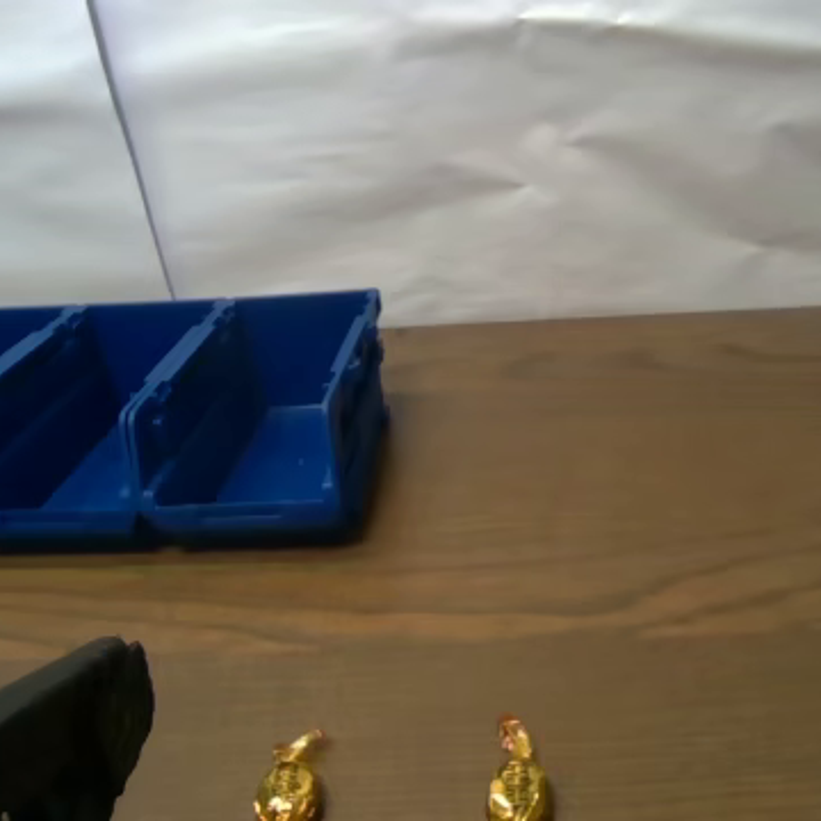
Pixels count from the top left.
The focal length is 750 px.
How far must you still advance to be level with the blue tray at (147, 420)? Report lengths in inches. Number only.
9.4

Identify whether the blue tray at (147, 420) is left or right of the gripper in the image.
left

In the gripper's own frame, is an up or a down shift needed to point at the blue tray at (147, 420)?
down

